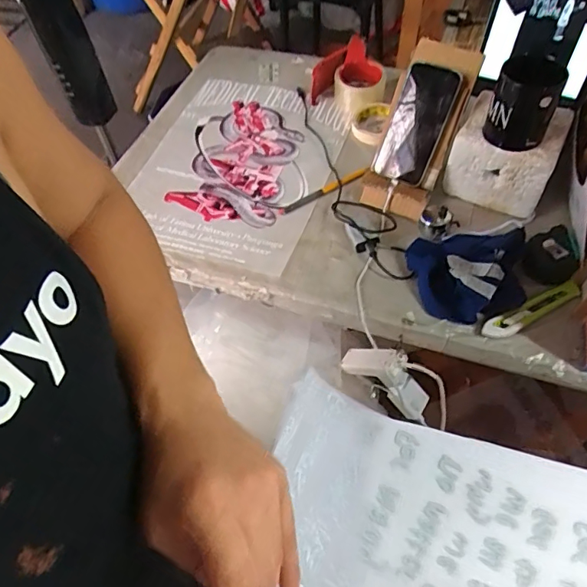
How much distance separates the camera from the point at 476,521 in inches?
15.65

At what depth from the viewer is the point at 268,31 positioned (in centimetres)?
248.4

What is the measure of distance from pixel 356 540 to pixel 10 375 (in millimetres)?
295

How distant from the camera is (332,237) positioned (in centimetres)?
76.1

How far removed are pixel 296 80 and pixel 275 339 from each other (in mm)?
565

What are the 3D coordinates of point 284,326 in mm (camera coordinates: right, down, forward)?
(-15, 58, 853)

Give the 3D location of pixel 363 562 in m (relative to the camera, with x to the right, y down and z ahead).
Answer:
(0.054, 0.208, 0.378)

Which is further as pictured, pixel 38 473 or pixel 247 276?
pixel 247 276

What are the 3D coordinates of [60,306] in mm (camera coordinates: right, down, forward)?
(-109, 6, 230)

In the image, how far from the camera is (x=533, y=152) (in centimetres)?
67.4

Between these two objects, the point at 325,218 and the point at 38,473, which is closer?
the point at 38,473

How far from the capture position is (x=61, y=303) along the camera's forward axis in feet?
0.758

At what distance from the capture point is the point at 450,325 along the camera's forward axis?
651 millimetres

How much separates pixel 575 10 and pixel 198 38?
89.20 inches

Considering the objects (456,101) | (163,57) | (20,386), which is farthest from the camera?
(163,57)

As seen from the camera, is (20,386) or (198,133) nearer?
(20,386)

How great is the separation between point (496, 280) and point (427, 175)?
0.697 ft

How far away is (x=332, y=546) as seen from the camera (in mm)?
374

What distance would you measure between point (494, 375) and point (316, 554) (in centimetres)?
117.5

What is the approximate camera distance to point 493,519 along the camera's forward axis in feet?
1.304

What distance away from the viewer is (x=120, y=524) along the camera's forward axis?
0.932 feet

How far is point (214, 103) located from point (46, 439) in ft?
2.894

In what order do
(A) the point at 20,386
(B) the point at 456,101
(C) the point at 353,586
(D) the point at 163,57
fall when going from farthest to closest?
1. (D) the point at 163,57
2. (B) the point at 456,101
3. (C) the point at 353,586
4. (A) the point at 20,386
